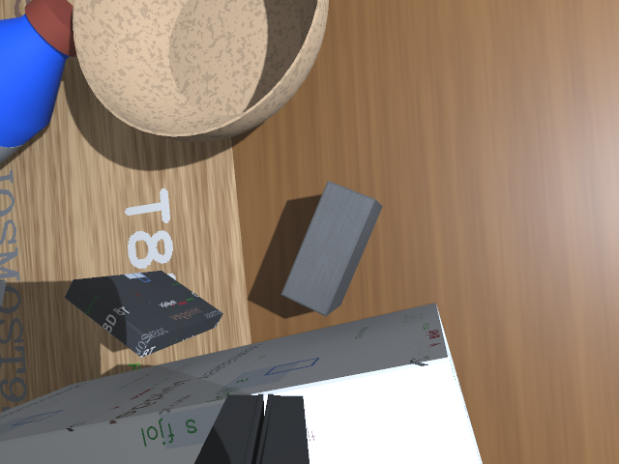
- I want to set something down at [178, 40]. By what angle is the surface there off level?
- 0°
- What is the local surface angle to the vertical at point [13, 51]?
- 48°
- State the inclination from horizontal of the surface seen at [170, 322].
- 90°
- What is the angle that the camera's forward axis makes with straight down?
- 16°
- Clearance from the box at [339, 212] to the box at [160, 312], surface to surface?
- 1.9 inches
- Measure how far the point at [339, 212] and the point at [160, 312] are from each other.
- 3.7 inches
